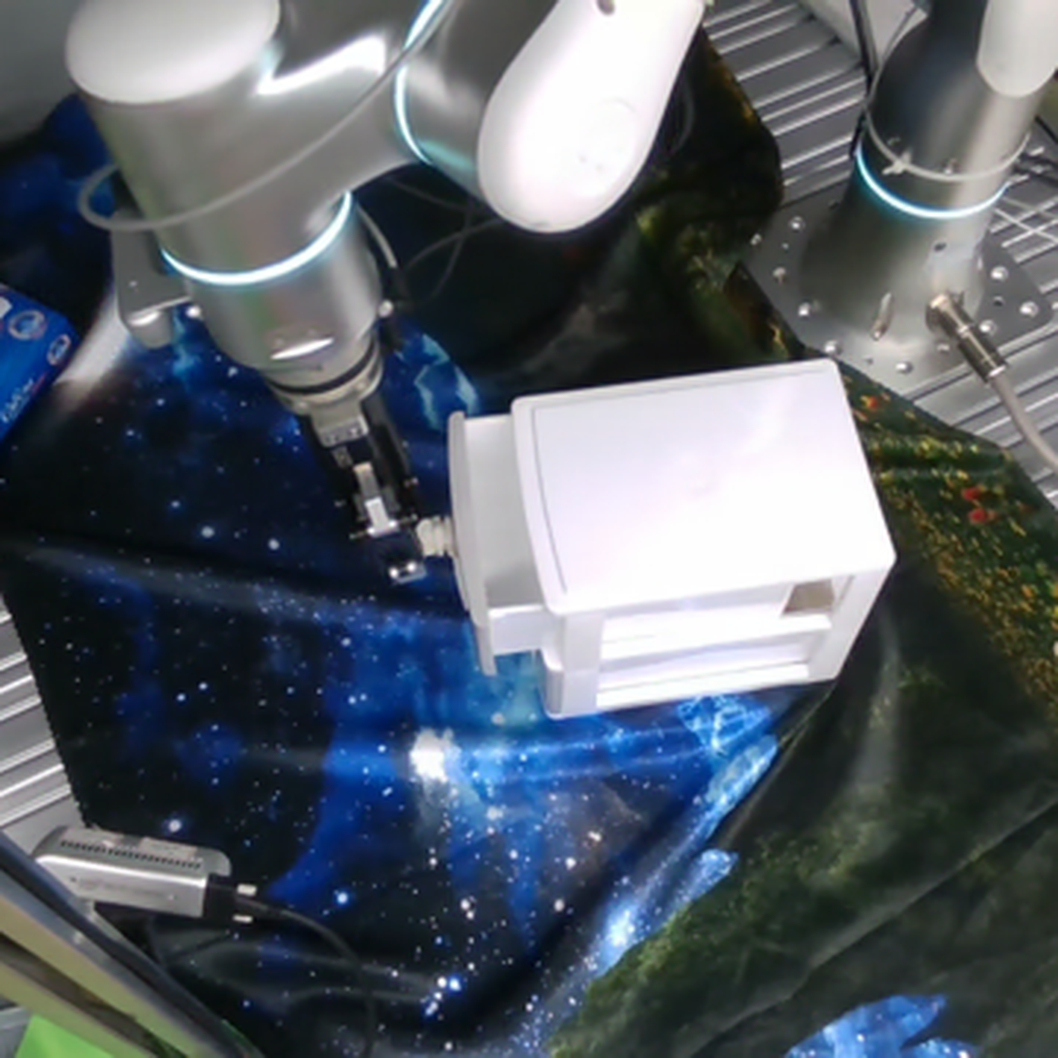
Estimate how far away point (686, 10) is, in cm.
59.0
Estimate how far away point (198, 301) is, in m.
0.694
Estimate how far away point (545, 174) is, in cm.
58.8
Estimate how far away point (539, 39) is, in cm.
57.1
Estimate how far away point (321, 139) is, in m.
0.623
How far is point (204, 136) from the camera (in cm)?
59.2
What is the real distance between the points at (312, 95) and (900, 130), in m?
0.567
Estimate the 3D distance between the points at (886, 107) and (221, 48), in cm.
61.4
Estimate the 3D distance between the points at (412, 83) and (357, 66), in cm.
2.5
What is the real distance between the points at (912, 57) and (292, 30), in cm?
55.9
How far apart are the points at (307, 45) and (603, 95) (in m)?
0.131
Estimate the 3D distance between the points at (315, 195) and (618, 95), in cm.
16.0
